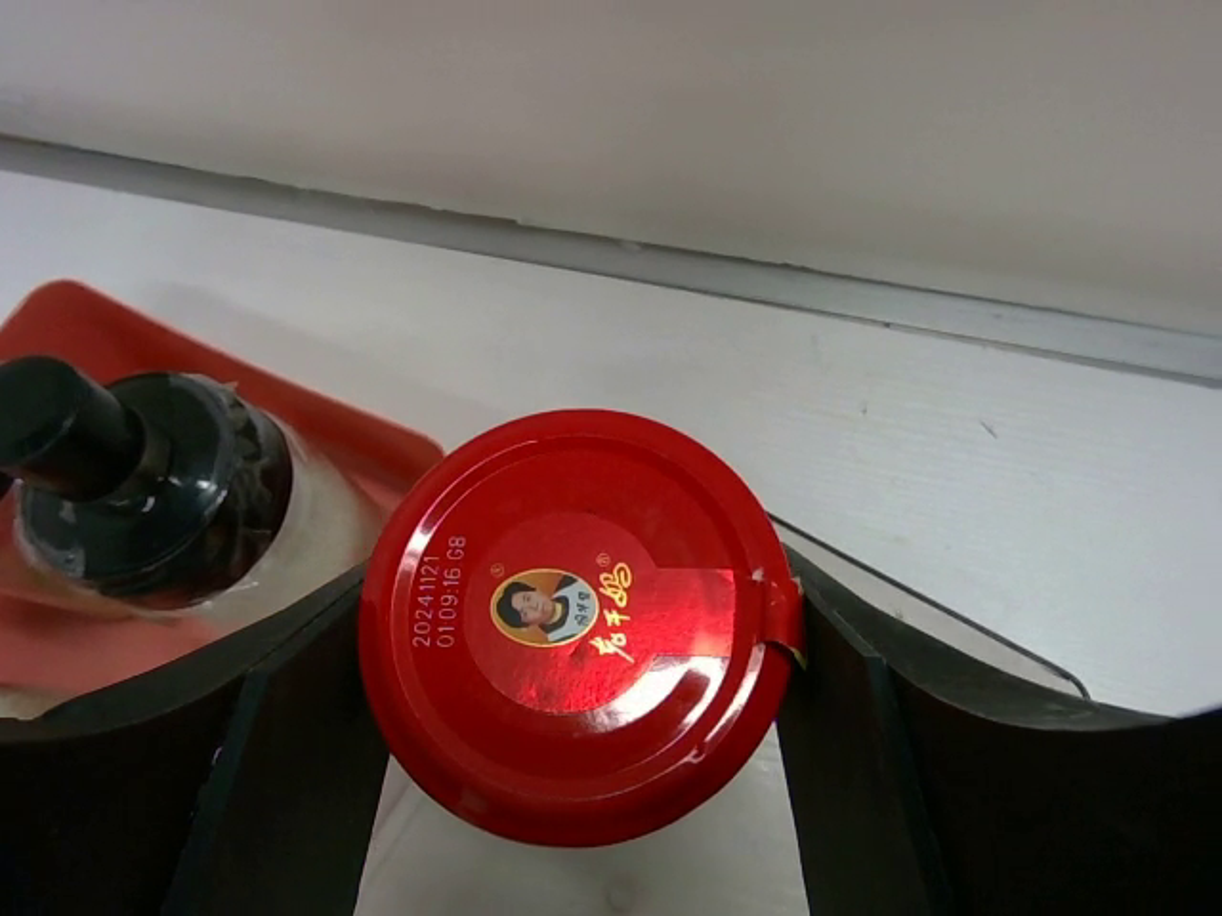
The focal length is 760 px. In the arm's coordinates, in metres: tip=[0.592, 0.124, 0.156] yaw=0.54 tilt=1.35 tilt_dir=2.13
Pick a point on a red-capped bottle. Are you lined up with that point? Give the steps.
Red-capped bottle: at (573, 621)
Spot straight below the gripper: (588, 560)
Error right in the image ≈ 0.003 m
Error up in the image ≈ -0.023 m
Image right, in the arm's axes = (cos(yaw), sin(yaw)) = (cos(0.54), sin(0.54)) = (0.858, 0.514)
Image up, in the arm's axes = (-sin(yaw), cos(yaw)) = (-0.514, 0.858)
Move = error right · image right + error up · image up = 0.003 · (0.858, 0.514) + (-0.023) · (-0.514, 0.858) = (0.014, -0.018) m
New position = tip + move = (0.592, 0.124) + (0.014, -0.018) = (0.606, 0.106) m
Distance to move = √(0.014² + (-0.018)²) = 0.023 m
Lined up (within 0.02 m)? 0.023 ≥ 0.02, so no
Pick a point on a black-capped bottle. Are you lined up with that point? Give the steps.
Black-capped bottle: at (138, 493)
Spot straight below the gripper: (588, 560)
Error right in the image ≈ -0.100 m
Error up in the image ≈ 0.019 m
Image right, in the arm's axes = (cos(yaw), sin(yaw)) = (cos(0.54), sin(0.54)) = (0.858, 0.514)
Image up, in the arm's axes = (-sin(yaw), cos(yaw)) = (-0.514, 0.858)
Move = error right · image right + error up · image up = -0.100 · (0.858, 0.514) + 0.019 · (-0.514, 0.858) = (-0.096, -0.035) m
New position = tip + move = (0.592, 0.124) + (-0.096, -0.035) = (0.496, 0.089) m
Distance to move = √((-0.096)² + (-0.035)²) = 0.102 m
Lined up (within 0.02 m)? 0.102 ≥ 0.02, so no
